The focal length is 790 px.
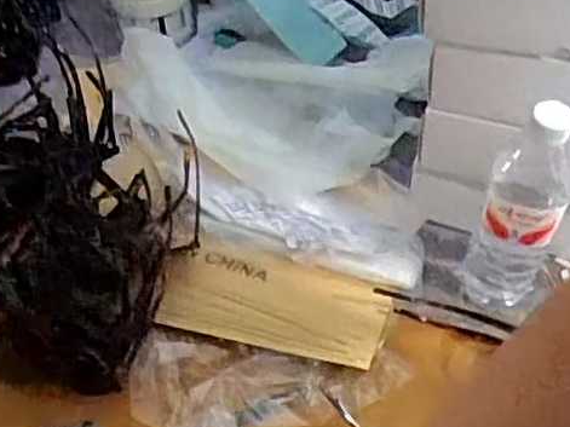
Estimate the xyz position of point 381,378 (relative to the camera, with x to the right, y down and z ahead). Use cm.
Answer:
(8.0, 13.5, 64.6)

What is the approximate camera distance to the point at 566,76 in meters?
0.622

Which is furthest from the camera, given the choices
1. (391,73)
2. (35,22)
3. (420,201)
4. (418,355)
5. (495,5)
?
(35,22)

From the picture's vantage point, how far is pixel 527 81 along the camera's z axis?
25.33 inches

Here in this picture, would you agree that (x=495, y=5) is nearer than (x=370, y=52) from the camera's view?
Yes

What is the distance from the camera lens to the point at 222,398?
0.640 m

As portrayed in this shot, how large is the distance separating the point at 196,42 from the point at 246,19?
0.069 metres

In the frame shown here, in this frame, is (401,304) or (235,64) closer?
(401,304)

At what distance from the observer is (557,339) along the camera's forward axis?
37.5cm

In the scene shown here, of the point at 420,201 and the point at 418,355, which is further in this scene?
the point at 420,201

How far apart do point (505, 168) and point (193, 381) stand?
1.046ft

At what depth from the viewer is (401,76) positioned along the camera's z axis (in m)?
0.863

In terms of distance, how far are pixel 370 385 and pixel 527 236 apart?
0.174 m

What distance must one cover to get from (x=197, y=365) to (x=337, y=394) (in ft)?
0.415

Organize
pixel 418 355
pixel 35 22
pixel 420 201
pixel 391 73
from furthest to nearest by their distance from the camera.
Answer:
pixel 35 22
pixel 391 73
pixel 420 201
pixel 418 355

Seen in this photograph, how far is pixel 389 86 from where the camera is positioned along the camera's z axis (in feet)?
2.822

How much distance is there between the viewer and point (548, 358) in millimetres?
378

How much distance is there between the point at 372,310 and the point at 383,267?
0.045 metres

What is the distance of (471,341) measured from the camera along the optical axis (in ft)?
2.226

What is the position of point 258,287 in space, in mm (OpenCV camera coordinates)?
(-24, 67, 715)

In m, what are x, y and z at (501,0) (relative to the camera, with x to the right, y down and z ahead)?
(0.169, -0.167, 0.614)

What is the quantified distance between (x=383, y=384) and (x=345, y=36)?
0.467 m

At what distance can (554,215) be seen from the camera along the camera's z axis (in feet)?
2.018
